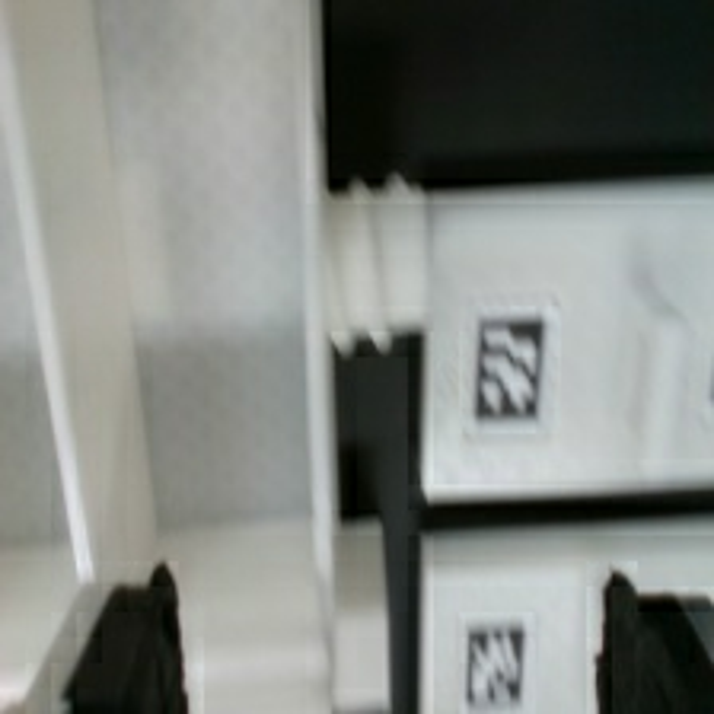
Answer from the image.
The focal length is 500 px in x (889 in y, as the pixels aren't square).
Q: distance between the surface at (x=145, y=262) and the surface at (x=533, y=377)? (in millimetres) roughly 120 mm
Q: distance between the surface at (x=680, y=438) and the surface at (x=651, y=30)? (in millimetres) roughly 71 mm
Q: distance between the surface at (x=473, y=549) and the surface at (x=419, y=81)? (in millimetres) roughly 90 mm
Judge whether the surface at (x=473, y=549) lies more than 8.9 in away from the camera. no
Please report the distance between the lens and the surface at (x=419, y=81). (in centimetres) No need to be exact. roughly 15 cm
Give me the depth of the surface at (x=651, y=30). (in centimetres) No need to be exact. roughly 15 cm
